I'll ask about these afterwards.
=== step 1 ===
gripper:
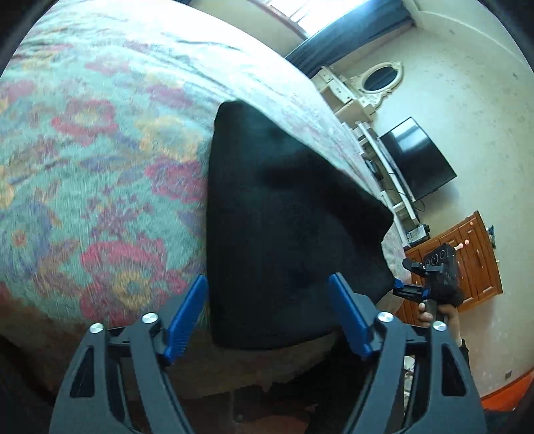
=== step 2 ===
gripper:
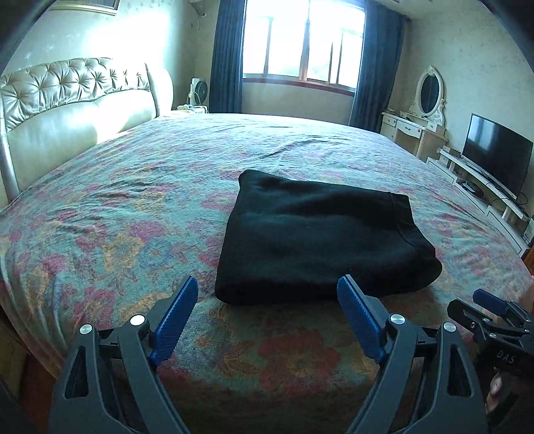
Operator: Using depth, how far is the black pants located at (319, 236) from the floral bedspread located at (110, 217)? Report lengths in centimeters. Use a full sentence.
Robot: The direct distance between the black pants located at (319, 236) and the floral bedspread located at (110, 217) works out to 36.9 centimeters.
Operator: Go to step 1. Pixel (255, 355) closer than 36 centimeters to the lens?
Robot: Yes
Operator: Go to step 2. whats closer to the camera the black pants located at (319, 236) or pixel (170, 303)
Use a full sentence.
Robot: Looking at the black pants located at (319, 236) and pixel (170, 303), what sits nearer the lens is pixel (170, 303).
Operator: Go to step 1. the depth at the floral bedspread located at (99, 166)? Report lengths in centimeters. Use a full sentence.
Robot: The distance between the camera and the floral bedspread located at (99, 166) comes out to 12.3 centimeters.
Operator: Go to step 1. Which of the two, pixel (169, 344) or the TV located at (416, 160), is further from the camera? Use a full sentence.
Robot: Measured from the camera, the farther of pixel (169, 344) and the TV located at (416, 160) is the TV located at (416, 160).
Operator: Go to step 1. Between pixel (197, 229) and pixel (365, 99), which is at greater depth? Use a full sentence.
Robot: Between pixel (197, 229) and pixel (365, 99), the object deeper in the scene is pixel (365, 99).
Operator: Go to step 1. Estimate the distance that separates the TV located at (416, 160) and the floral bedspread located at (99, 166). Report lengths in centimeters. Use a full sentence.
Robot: The real-world distance between the TV located at (416, 160) and the floral bedspread located at (99, 166) is approximately 208.2 centimeters.
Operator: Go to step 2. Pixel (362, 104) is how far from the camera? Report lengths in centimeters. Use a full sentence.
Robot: In camera coordinates, pixel (362, 104) has a depth of 248.6 centimeters.
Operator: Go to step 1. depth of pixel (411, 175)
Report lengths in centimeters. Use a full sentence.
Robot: Along the camera's viewing axis, pixel (411, 175) is 147.1 centimeters out.
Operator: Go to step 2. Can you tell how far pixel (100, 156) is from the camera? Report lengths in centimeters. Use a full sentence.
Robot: The camera is separated from pixel (100, 156) by 59.1 centimeters.
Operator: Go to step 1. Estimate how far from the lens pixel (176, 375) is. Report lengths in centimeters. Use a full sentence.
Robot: Pixel (176, 375) lies at roughly 10.6 centimeters from the camera.
